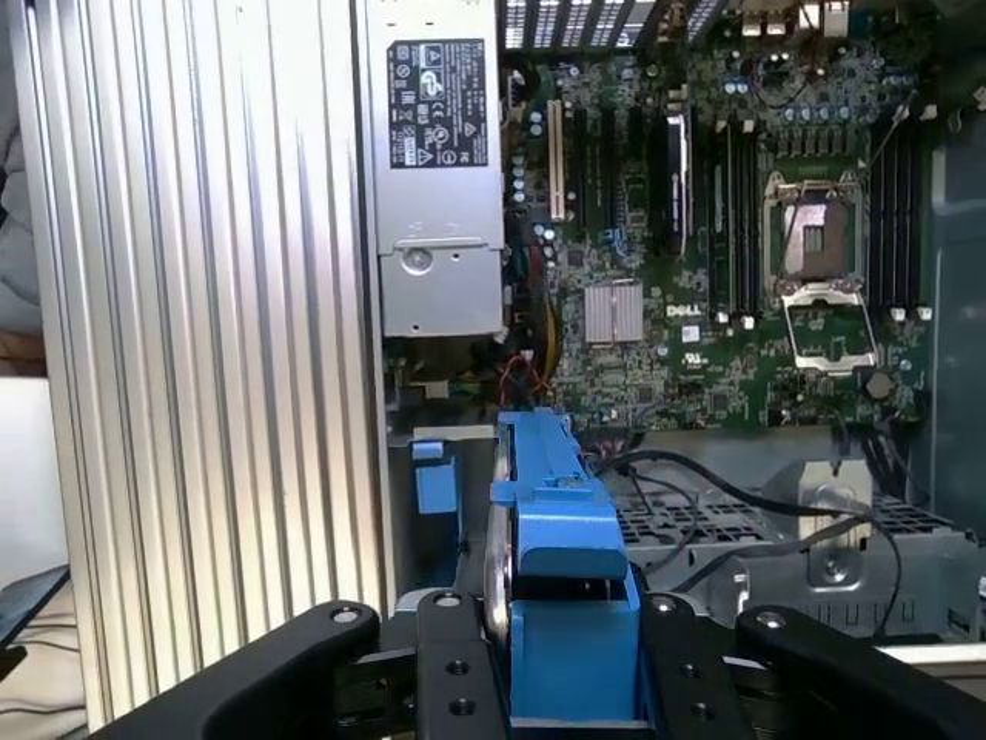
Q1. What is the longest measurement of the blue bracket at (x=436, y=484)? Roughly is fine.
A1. I make the blue bracket at (x=436, y=484) about 4 cm.

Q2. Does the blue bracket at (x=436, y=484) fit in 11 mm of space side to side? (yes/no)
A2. No

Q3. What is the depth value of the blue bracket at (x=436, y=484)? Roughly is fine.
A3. I'd estimate 34 cm.

